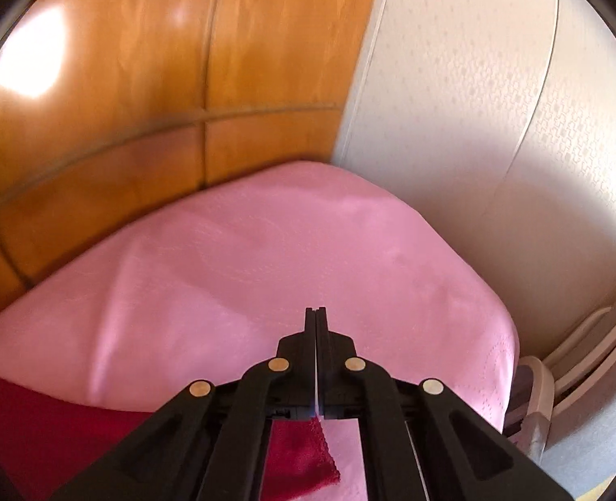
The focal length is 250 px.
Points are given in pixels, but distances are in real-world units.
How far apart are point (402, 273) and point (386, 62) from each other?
485mm

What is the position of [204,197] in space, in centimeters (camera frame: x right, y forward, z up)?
(-16.8, 37.7, 8.7)

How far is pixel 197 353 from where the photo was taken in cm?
21.1

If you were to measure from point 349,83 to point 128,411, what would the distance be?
70.0cm

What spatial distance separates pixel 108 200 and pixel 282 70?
370 millimetres

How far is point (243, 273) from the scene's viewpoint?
285 millimetres

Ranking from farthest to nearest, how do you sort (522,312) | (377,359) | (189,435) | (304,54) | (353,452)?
1. (522,312)
2. (304,54)
3. (377,359)
4. (353,452)
5. (189,435)

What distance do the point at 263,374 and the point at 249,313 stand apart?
190 mm

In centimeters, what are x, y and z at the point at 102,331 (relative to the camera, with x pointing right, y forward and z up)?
(-22.5, 19.3, -8.7)

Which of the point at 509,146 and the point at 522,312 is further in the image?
the point at 522,312

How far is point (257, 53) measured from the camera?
1.028 feet

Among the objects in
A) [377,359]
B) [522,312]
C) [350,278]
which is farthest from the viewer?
[522,312]

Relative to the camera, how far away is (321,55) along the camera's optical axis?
39.3cm

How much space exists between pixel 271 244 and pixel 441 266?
259mm

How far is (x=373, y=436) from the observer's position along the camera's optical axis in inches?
1.79

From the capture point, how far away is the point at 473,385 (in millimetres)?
220

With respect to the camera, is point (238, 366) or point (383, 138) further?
point (383, 138)

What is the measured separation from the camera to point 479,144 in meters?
0.399

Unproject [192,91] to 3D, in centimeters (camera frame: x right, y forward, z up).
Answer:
(-17.6, 29.3, 24.0)

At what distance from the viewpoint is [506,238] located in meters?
0.433

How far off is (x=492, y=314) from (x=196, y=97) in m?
0.569

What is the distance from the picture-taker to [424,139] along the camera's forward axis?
1.589 feet

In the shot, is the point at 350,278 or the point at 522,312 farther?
the point at 522,312
